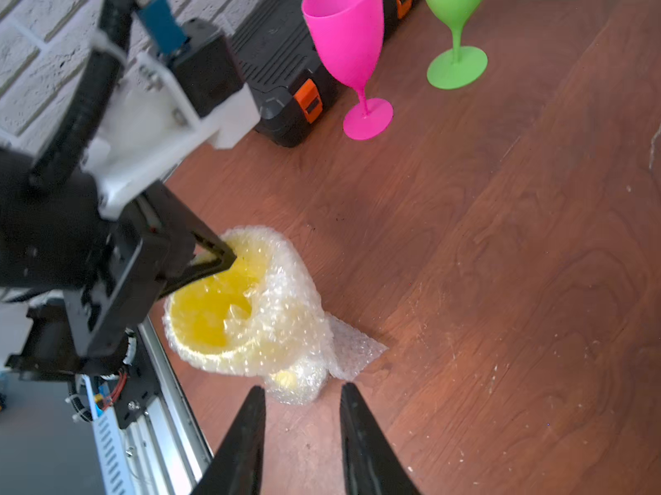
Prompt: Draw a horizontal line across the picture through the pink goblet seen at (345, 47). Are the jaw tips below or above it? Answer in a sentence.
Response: The jaw tips appear below the pink goblet seen at (345, 47) in the picture.

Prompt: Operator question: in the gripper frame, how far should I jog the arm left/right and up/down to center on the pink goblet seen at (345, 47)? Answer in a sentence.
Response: You'd move 37 millimeters right and 134 millimeters up.

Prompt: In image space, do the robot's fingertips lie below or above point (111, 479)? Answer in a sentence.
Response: In the image, the robot's fingertips are above point (111, 479).

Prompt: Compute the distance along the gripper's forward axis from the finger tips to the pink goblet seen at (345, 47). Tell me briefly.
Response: Something like 313 millimeters.

